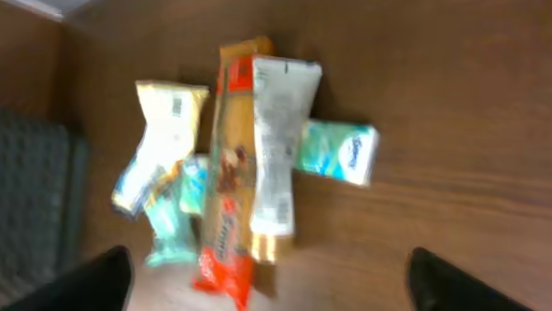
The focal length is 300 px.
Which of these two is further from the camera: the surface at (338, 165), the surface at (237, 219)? The surface at (237, 219).
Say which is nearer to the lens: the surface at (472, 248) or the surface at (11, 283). The surface at (472, 248).
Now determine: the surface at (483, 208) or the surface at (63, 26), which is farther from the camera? The surface at (63, 26).
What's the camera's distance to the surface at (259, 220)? ~30.3 cm.
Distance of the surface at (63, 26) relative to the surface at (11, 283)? ~70.7 cm.
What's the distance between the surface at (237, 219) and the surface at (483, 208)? ~23.0 cm.
